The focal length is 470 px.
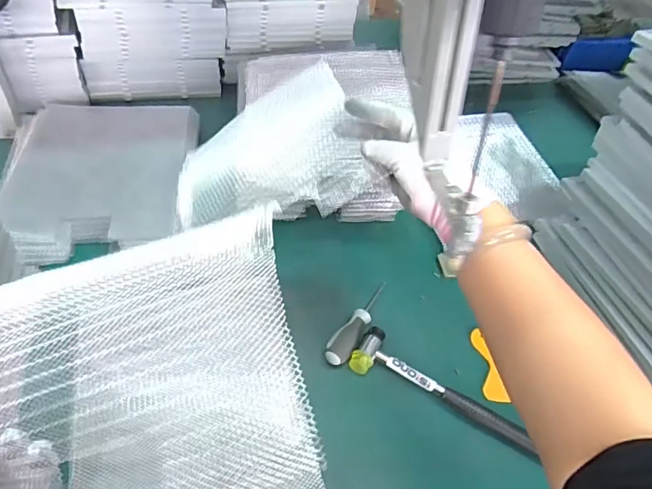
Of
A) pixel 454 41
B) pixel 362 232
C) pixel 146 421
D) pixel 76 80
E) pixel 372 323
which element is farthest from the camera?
pixel 76 80

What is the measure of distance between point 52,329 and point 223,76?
2.241 feet

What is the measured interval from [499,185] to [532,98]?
0.397 meters

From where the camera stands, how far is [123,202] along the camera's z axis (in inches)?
27.45

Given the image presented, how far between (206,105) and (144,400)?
690mm

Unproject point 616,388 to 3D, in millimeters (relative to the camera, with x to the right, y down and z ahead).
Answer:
(199, 99, 339)

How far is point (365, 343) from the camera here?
1.945 feet

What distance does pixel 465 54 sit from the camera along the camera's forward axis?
0.908 ft

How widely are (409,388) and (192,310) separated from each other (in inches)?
10.89

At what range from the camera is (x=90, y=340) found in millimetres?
429

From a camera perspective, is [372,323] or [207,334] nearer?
[207,334]

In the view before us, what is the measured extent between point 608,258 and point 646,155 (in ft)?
0.416

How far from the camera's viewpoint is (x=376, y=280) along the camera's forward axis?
26.93 inches

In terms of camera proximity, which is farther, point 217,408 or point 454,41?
point 217,408

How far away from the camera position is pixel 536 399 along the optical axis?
0.381 metres

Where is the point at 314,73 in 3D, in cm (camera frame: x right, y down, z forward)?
(-1.8, -24.0, 66.2)

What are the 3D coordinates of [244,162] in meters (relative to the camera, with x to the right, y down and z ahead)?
(-0.112, -0.112, 0.630)

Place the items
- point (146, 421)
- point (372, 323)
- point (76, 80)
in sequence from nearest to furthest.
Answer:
point (146, 421) → point (372, 323) → point (76, 80)

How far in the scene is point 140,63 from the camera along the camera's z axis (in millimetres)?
850

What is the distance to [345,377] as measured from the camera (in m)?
0.581

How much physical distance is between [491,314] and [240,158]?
1.257 ft

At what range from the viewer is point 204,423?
0.485m

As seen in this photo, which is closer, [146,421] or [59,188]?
[146,421]
